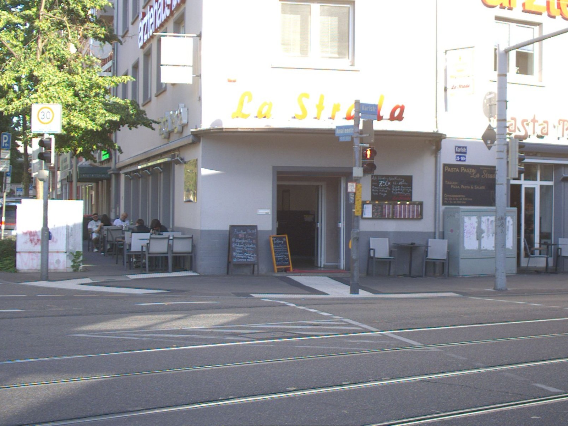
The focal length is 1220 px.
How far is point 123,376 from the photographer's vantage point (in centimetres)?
1055

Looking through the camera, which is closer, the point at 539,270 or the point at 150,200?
the point at 539,270

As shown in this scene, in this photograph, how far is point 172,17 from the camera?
32.9m

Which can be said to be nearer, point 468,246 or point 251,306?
point 251,306

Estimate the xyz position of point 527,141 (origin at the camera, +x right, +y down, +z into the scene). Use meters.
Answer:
(5.03, -1.47, 25.13)

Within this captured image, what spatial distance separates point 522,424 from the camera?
8.59 meters

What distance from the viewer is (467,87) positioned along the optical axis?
92.9ft

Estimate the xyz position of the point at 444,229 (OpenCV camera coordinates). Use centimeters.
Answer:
(377, 39, 2856)

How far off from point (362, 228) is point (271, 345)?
1504 centimetres

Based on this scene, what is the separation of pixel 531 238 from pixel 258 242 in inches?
304

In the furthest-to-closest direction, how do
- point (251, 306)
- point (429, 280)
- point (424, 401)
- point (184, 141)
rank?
point (184, 141) → point (429, 280) → point (251, 306) → point (424, 401)

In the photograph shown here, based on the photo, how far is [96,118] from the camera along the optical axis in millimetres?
29382

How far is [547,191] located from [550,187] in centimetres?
26

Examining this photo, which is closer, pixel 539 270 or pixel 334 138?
pixel 334 138

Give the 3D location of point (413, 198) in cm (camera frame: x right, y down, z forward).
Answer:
(301, -34, 2829)

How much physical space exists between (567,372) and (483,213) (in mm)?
17453

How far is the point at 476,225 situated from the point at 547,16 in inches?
240

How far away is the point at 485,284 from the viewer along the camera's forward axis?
26673 millimetres

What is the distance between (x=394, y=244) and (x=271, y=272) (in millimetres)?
2946

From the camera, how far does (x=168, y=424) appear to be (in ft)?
27.5

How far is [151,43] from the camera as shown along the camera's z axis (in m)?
37.6

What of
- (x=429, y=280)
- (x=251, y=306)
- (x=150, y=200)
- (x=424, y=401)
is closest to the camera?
(x=424, y=401)

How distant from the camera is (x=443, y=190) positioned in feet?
93.7
